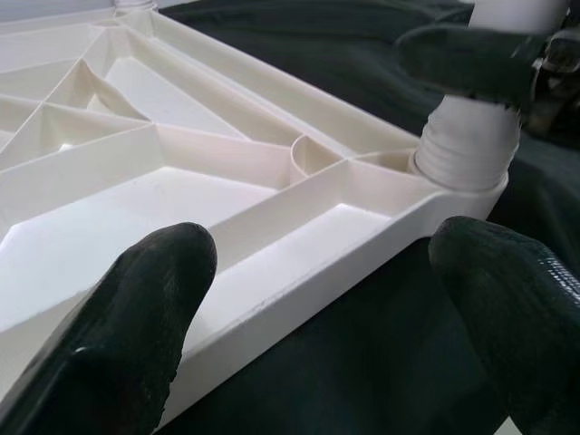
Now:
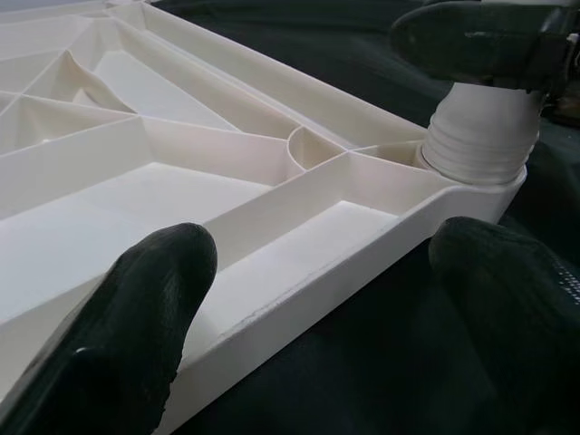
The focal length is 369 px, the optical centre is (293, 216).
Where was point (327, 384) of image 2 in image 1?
[325, 369]
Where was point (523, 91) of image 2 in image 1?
[502, 106]
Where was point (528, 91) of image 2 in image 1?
[507, 107]
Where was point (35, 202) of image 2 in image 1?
[57, 203]
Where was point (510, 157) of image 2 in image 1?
[492, 165]
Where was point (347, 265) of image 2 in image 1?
[343, 262]
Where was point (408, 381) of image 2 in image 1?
[397, 367]
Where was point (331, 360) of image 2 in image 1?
[328, 347]
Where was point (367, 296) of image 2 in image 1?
[362, 291]
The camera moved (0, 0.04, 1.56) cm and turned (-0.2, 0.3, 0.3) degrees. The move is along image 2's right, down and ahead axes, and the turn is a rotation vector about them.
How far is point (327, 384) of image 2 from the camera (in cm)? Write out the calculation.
In image 1: (325, 369)
Lens distortion: small
Corrected for the turn = (325, 369) rotated by (0.2, -0.3, -0.3) degrees = (324, 367)
Parallax in y = 367 - 384 = -17 px
Pixels from centre = 367 - 216 = 151 px
Depth = (focal length × move down - pixels from centre × move ahead) / parallax = (369 × 0.04 - 151 × 1.56) / (-17) = (14.76 - 235.56) / (-17) = -220.8 / (-17) = 13.0 cm
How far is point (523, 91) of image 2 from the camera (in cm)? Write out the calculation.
In image 1: (502, 106)
Lens distortion: small
Corrected for the turn = (502, 106) rotated by (0.2, -0.3, -0.3) degrees = (499, 104)
Parallax in x = 499 - 523 = -24 px
Pixels from centre = 499 - 293 = 206 px
Depth = (focal length × move right - pixels from centre × move ahead) / parallax = (369 × 0 - 206 × 1.56) / (-24) = (0 - 321.36) / (-24) = -321.36 / (-24) = 13.4 cm
